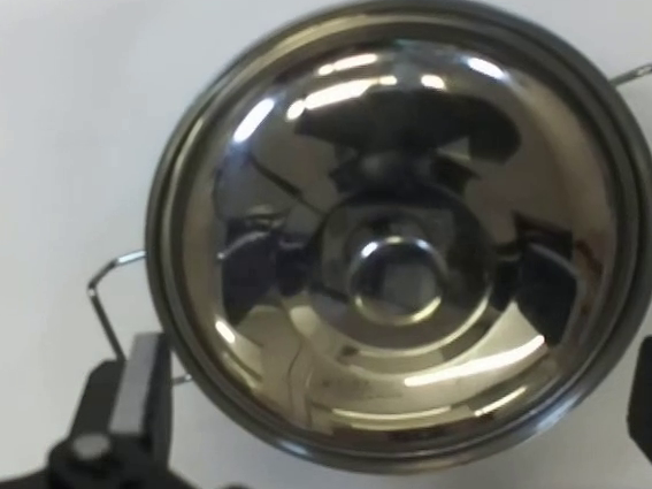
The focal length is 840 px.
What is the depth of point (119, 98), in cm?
21.0
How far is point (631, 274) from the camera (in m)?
0.160
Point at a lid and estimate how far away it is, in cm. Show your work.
Location: (296, 359)
Endpoints: (299, 21), (510, 444)
Size in pixels = sqrt((510 - 299)^2 + (444 - 21)^2) = 473 px
Real size ≈ 9.4 cm
Depth = focal length * real size / size in pixels = 840 * 9.4 / 473 = 16.7 cm
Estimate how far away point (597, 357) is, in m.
0.166
